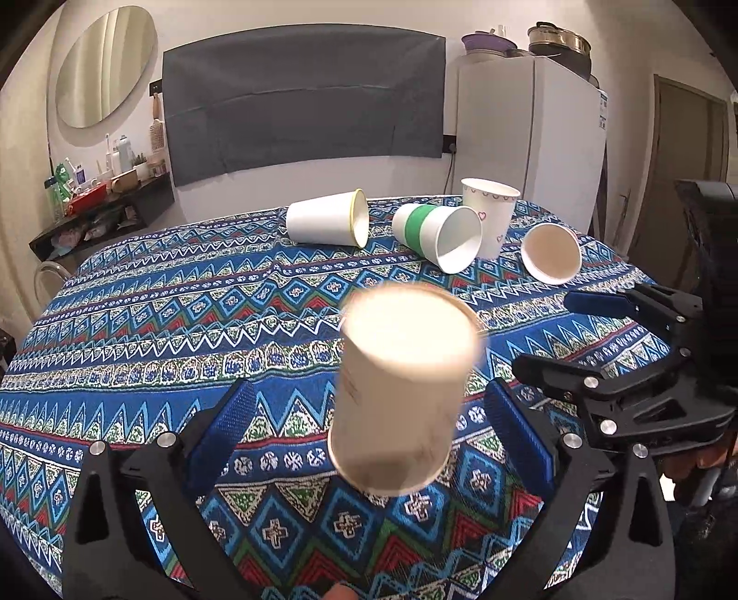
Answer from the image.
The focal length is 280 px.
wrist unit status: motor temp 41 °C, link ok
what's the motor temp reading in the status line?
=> 41 °C
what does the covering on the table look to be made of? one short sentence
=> It looks like woven or printed fabric.
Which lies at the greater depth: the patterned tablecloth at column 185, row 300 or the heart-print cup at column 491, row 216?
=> the heart-print cup
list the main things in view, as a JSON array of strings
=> ["paper cups", "patterned tablecloth", "gripper jaws", "mirror", "grey cloth on wall", "white fridge-like cabinet", "wall shelf with bottles", "door"]
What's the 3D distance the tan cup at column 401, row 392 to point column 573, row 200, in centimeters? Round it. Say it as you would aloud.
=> one hundred eighteen centimetres
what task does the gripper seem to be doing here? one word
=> Grasping
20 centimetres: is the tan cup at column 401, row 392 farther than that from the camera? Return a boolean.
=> false
